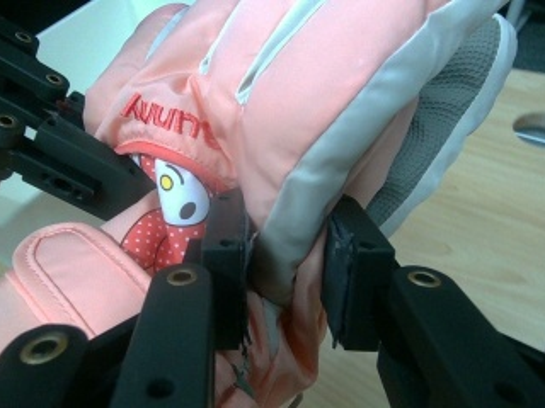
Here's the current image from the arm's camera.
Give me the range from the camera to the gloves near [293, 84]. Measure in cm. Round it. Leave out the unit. 8
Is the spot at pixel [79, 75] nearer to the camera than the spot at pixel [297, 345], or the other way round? spot at pixel [297, 345]
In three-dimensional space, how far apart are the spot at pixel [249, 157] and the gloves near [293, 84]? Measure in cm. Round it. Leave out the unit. 2
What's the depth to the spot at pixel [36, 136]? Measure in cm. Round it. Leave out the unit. 10
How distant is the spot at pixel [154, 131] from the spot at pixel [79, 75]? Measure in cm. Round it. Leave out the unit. 38
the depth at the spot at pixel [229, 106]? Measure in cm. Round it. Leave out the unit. 9
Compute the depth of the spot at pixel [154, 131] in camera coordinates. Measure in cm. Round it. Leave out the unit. 9
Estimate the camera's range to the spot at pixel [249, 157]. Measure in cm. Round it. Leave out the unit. 9
